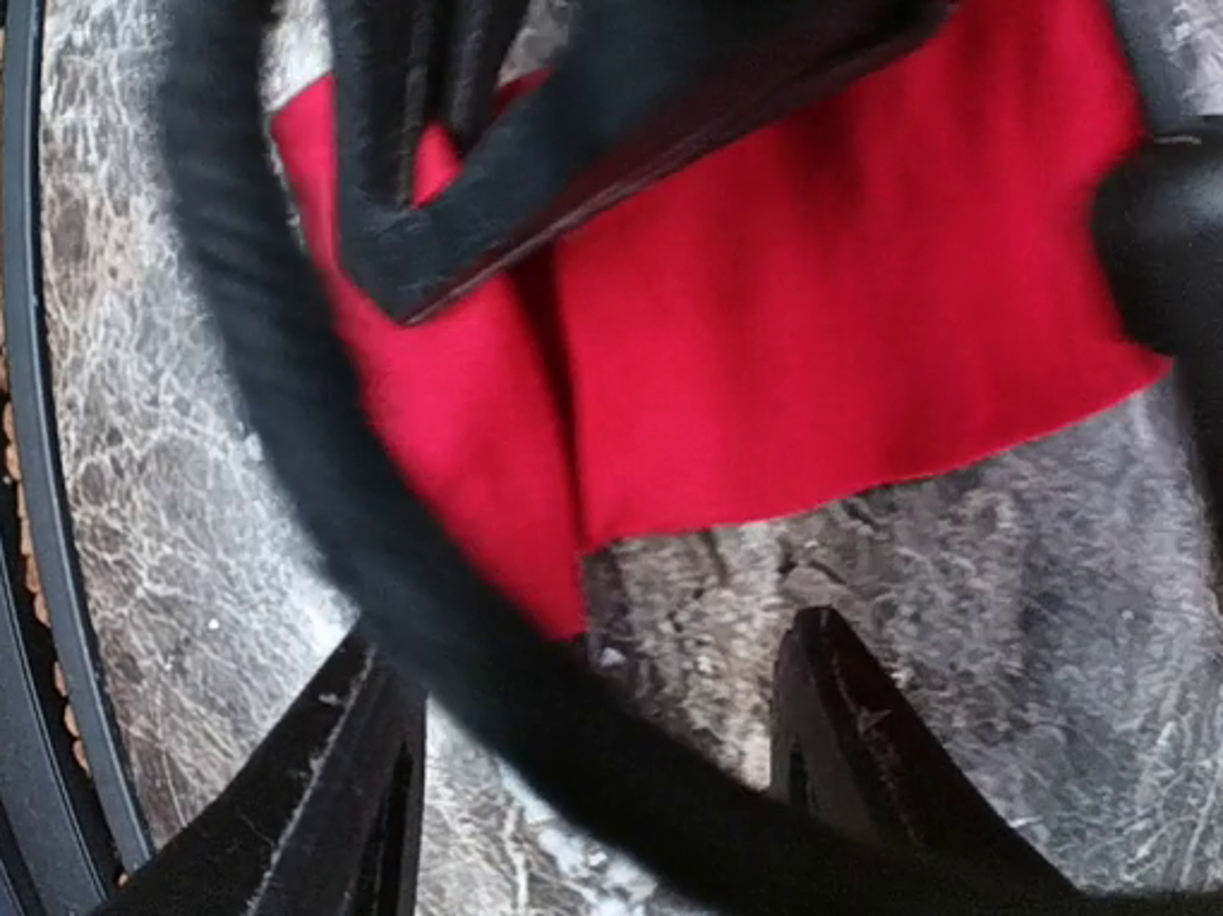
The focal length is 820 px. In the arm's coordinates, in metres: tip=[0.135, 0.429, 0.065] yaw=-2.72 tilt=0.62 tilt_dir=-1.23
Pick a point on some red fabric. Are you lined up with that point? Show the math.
Red fabric: pixel (859, 303)
Going straight down, the gripper lands at: (587, 563)
Offset right in the image ≈ 0.043 m
Offset up in the image ≈ 0.040 m
Image right, in the arm's axes = (cos(yaw), sin(yaw)) = (cos(-2.72), sin(-2.72)) = (-0.912, -0.409)
Image up, in the arm's axes = (-sin(yaw), cos(yaw)) = (0.409, -0.912)
Move = offset right × image right + offset up × image up = 0.043 × (-0.912, -0.409) + 0.040 × (0.409, -0.912) = (-0.023, -0.054) m
Goal = tip + move = (0.135, 0.429) + (-0.023, -0.054) = (0.112, 0.375) m
Distance to move = √((-0.023)² + (-0.054)²) = 0.059 m
Lined up (within 0.02 m)? 0.059 ≥ 0.02, so no
